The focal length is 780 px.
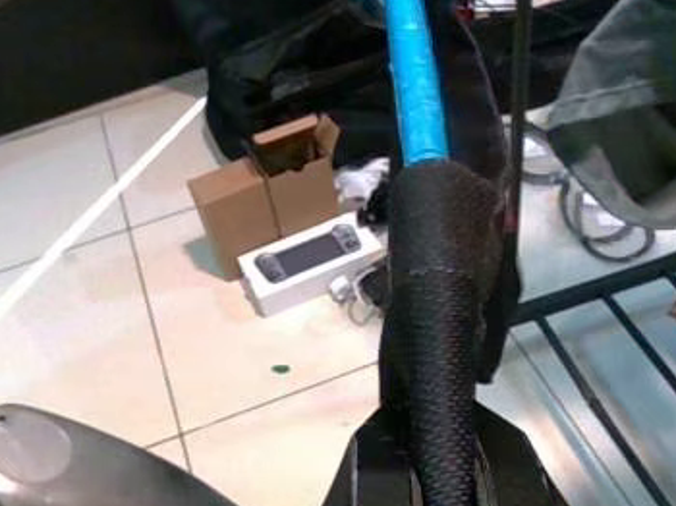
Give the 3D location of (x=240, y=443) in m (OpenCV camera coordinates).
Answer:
(-0.150, 0.292, 1.176)

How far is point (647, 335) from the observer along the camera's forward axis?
1.180 meters

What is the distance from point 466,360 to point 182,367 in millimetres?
1258

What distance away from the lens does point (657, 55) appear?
48.0cm

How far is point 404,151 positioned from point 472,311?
0.126ft

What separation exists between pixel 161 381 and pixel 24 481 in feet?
2.757

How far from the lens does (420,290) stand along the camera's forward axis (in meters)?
0.093

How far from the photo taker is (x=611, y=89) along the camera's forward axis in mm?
491

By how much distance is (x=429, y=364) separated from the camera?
0.086 m

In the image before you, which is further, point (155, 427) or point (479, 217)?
point (155, 427)

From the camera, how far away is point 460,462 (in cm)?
7.9

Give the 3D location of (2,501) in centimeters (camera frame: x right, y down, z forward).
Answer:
(-19.8, 14.6, 45.1)

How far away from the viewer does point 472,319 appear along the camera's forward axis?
0.301 feet

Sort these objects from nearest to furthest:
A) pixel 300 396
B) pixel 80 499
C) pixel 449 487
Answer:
pixel 449 487
pixel 80 499
pixel 300 396

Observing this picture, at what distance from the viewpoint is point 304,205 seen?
1391 millimetres

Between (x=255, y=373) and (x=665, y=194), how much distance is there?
0.836 meters

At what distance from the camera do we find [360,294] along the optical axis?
4.355 ft

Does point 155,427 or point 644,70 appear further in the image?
point 155,427

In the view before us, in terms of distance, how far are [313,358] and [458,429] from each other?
1.207 m

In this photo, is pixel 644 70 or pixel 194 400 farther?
pixel 194 400

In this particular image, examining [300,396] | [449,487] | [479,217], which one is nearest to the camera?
[449,487]

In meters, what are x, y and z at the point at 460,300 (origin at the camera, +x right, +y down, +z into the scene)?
(0.014, 0.006, 0.092)

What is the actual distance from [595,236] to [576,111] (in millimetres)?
922
